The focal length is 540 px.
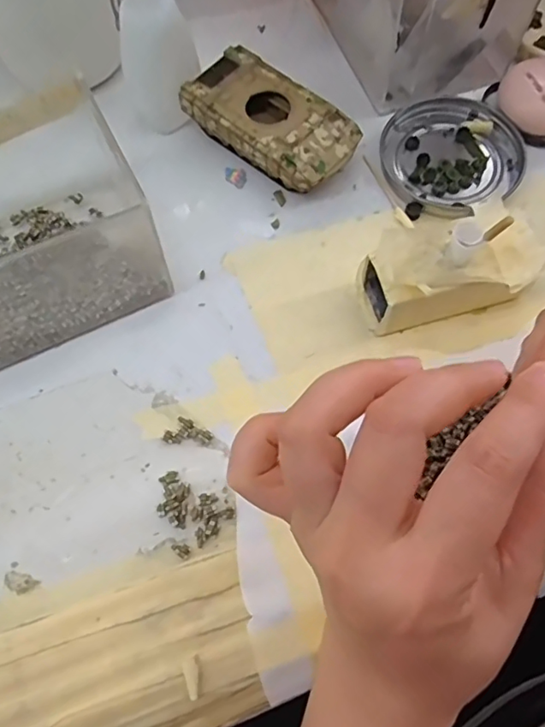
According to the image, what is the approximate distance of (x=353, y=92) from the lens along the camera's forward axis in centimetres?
33.9

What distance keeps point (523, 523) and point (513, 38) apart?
1.025ft

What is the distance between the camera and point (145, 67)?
0.980 feet

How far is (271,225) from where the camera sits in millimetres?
300

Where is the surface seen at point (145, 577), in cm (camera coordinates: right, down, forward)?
(-5.4, 9.1, 22.7)

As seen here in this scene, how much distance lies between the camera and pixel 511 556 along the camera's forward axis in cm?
16.2

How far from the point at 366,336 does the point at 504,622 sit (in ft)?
0.48

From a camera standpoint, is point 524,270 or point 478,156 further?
point 478,156

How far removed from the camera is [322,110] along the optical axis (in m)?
0.30

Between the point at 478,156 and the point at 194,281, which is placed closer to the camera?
the point at 194,281

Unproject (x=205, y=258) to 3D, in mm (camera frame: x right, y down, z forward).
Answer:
(-35, -55, 291)

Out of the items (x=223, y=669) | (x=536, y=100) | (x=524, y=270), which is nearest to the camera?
(x=223, y=669)

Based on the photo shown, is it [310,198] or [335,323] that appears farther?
[310,198]

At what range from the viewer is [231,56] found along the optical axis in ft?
1.04

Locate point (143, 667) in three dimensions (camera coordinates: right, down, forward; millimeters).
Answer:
(-51, 119, 209)

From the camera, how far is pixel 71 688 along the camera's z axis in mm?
207

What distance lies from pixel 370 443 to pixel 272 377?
0.399 feet

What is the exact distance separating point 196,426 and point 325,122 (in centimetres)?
17.7

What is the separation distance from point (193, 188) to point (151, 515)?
0.18 metres

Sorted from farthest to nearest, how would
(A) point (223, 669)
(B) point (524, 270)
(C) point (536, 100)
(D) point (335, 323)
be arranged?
(C) point (536, 100) > (D) point (335, 323) > (B) point (524, 270) > (A) point (223, 669)

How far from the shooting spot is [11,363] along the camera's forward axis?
0.867ft

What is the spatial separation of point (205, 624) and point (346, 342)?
0.470 ft

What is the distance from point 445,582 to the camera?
0.14 meters
